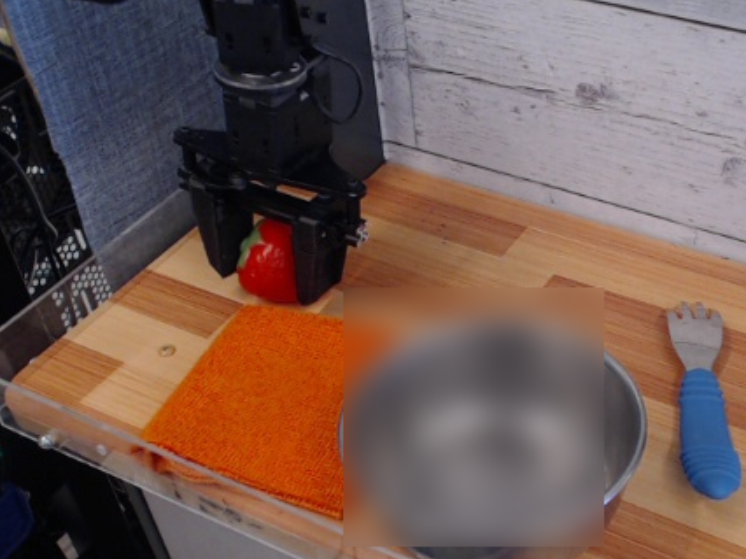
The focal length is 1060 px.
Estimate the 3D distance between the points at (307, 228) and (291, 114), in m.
0.051
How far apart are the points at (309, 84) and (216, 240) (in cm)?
9.3
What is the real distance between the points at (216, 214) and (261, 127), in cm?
6.3
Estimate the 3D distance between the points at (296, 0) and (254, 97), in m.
0.047
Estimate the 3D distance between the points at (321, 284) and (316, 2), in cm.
12.6
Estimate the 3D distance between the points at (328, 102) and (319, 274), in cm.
8.0
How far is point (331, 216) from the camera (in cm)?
49.0
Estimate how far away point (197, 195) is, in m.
0.508
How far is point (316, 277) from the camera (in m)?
0.505
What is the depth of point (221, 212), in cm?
51.7
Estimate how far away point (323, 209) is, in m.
0.489
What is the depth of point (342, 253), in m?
0.520
